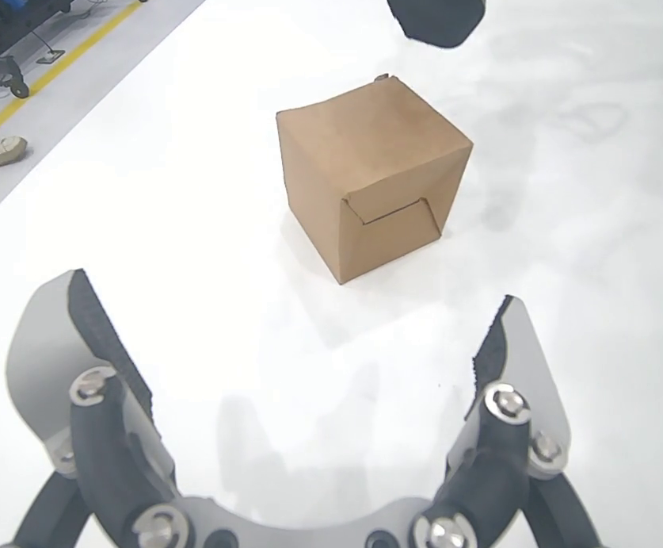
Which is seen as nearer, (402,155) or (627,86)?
(402,155)

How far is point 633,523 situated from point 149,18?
8.547ft

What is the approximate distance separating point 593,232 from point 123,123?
0.42m

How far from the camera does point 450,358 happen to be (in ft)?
0.72

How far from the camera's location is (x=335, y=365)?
0.22 metres

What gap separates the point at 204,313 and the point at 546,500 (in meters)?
0.21

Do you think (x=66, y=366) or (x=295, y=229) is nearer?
(x=66, y=366)

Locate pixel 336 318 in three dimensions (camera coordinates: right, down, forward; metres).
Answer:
(0.003, 0.027, 0.236)

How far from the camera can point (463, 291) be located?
24.5cm

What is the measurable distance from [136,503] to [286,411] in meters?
0.15

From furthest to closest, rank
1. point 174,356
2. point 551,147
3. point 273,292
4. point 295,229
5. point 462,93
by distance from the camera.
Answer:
1. point 462,93
2. point 551,147
3. point 295,229
4. point 273,292
5. point 174,356

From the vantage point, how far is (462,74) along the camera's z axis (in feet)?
1.26

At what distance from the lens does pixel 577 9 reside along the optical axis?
46.2 cm

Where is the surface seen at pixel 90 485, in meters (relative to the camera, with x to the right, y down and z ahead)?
(-0.044, 0.039, 0.065)

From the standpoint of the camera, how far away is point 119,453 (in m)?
0.07

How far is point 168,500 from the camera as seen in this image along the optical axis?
2.61 inches

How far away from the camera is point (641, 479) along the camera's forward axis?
18.3cm

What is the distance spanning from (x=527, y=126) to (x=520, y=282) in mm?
169

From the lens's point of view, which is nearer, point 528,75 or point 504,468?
point 504,468

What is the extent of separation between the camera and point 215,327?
0.23 meters

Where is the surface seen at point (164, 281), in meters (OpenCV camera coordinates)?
(-0.115, 0.005, 0.254)

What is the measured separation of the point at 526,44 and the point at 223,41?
13.43 inches

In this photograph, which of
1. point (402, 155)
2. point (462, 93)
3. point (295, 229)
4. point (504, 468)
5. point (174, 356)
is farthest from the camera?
point (462, 93)
